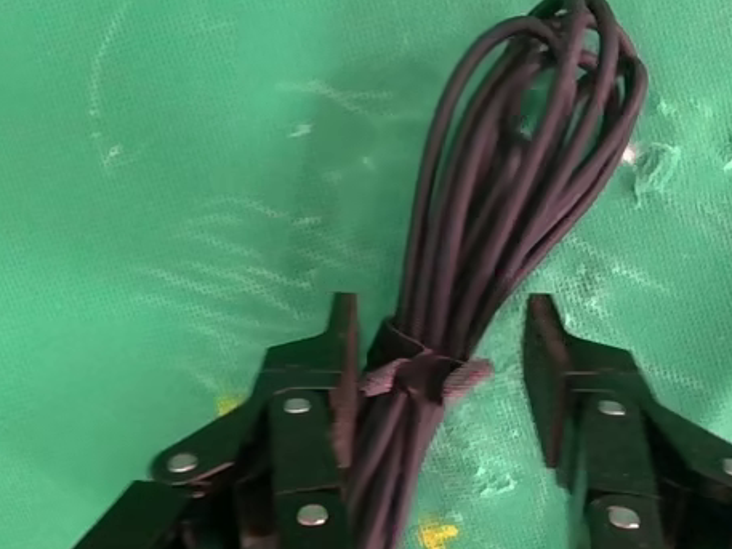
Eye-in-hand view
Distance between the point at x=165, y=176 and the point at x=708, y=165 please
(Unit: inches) 5.4 inches
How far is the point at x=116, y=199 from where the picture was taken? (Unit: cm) 18.3 centimeters
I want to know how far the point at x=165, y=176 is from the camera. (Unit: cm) 18.2 centimeters
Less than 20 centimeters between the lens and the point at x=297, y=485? yes
